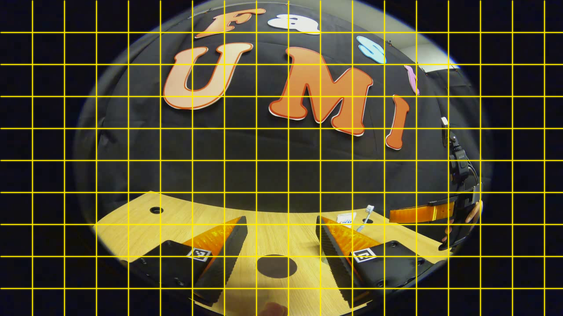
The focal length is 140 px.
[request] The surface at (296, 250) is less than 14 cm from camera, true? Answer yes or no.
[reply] No.
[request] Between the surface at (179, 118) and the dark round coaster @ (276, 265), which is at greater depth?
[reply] The surface at (179, 118).
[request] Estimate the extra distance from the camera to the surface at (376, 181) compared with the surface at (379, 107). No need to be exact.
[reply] 12 cm.
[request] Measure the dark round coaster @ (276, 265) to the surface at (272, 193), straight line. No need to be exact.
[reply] 31 cm.
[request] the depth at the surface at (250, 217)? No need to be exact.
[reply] 49 cm.
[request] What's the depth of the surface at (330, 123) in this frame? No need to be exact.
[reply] 46 cm.
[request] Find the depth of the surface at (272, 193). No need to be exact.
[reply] 52 cm.
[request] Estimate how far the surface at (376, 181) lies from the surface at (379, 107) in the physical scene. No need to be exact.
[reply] 42 cm.
